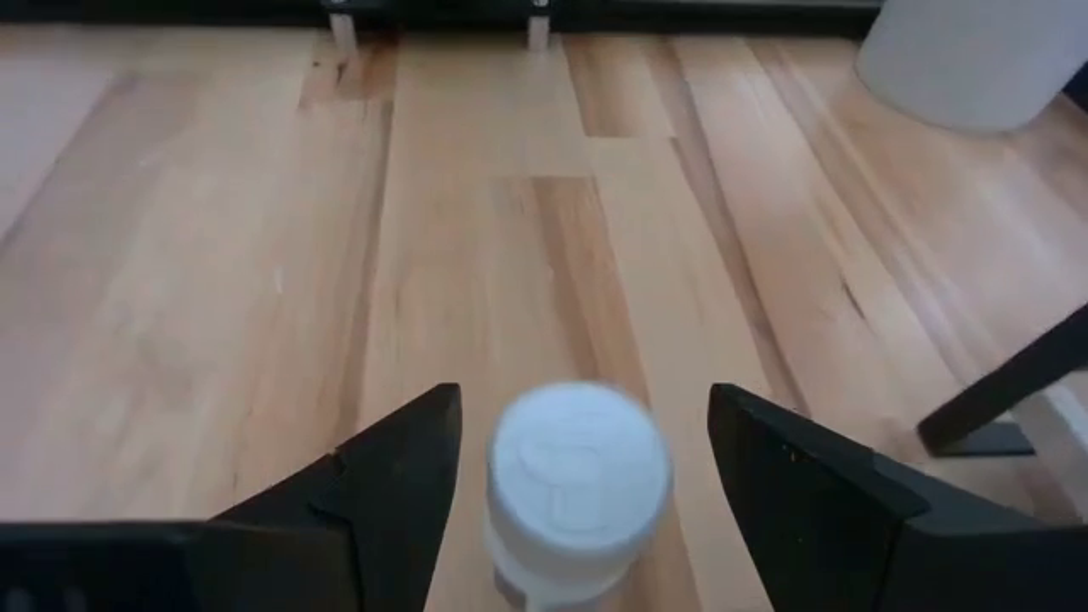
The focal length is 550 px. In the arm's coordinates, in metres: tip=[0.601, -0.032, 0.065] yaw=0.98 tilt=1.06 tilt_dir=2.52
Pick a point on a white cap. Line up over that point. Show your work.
White cap: pixel (580, 468)
Going straight down, the gripper lands at: (594, 403)
Gap right in the picture ≈ -0.004 m
Gap up in the picture ≈ -0.016 m
Picture right, in the arm's axes = (cos(yaw), sin(yaw)) = (cos(0.98), sin(0.98)) = (0.557, 0.830)
Picture up, in the arm's axes = (-sin(yaw), cos(yaw)) = (-0.830, 0.557)
Move = gap right · picture right + gap up · picture up = -0.004 · (0.557, 0.830) + (-0.016) · (-0.830, 0.557) = (0.011, -0.012) m
Target = tip + move = (0.601, -0.032) + (0.011, -0.012) = (0.612, -0.044) m
Length of the move = √(0.011² + (-0.012)²) = 0.016 m
Lined up before the move (within 0.02 m)? 0.016 < 0.02, so yes
